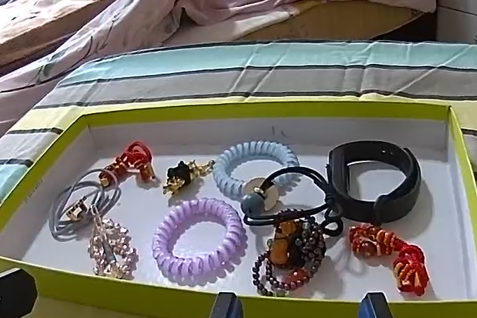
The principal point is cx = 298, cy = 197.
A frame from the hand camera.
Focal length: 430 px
Using the camera axes x right, y down, z forward, what are the x, y, z coordinates of the black wristband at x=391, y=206 in mm?

(50, 4, 222)

